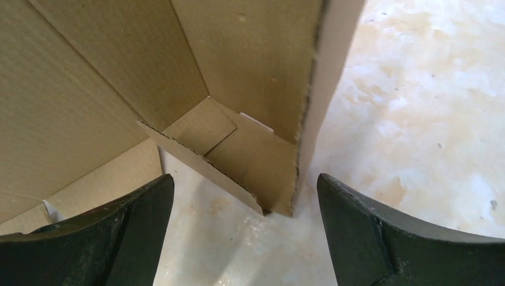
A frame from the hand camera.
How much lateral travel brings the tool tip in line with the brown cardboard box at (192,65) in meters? left by 0.035
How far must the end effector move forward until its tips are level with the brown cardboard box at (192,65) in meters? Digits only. 0.067
